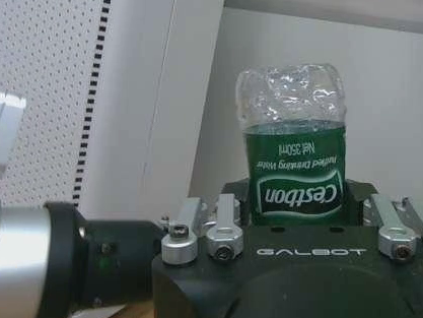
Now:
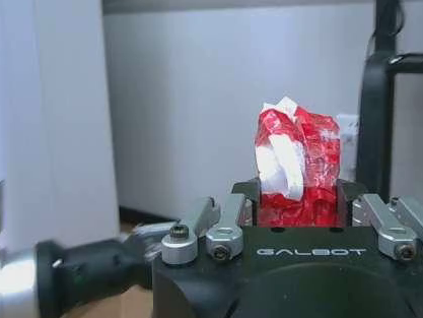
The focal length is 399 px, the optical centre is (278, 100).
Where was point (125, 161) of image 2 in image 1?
hidden
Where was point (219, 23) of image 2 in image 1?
[327, 36]
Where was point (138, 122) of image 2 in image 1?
[205, 122]
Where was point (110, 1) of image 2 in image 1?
out of view
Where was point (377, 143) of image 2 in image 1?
out of view
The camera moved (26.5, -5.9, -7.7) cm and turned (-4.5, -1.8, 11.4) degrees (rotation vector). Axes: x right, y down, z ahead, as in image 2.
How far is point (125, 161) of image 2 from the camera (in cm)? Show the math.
Match in image 1: hidden, so can't triangulate
Depth by eye ≈ 127.7 cm
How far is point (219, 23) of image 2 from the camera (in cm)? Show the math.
Match in image 1: (327, 36)
Lens distortion: small
Corrected for the turn = (327, 36) rotated by (4.5, 1.8, -11.4) degrees = (324, -7)
Shift in x = 324 - 219 = 105 px
Pixels from centre = 324 - 278 = 46 px
Depth = (focal length × move right - pixels from centre × move ahead) / shift = (399 × 26.5 - 46 × (-7.7)) / 105 = (10573.5 - (-354.2)) / 105 = 10927.7 / 105 = 104.1 cm
